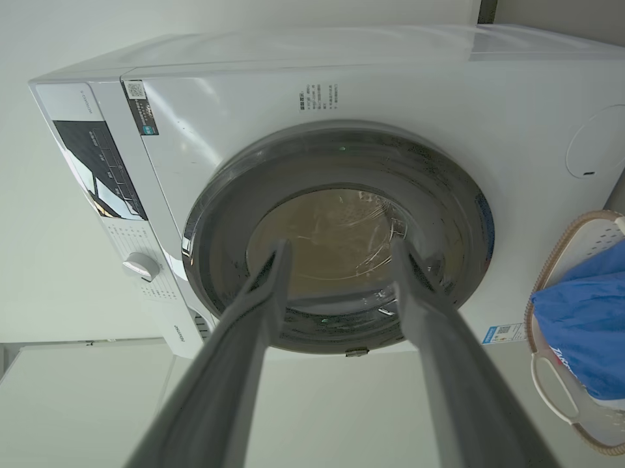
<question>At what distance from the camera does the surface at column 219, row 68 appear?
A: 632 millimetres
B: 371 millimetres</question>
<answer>B: 371 millimetres</answer>
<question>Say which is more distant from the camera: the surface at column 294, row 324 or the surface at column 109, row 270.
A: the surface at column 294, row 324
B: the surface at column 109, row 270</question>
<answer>B: the surface at column 109, row 270</answer>
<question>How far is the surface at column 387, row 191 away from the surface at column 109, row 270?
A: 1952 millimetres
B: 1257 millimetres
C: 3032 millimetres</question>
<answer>B: 1257 millimetres</answer>
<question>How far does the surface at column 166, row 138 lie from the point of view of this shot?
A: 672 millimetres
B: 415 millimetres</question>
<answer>B: 415 millimetres</answer>
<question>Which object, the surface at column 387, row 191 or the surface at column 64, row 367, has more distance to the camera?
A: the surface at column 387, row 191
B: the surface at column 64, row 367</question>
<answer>B: the surface at column 64, row 367</answer>
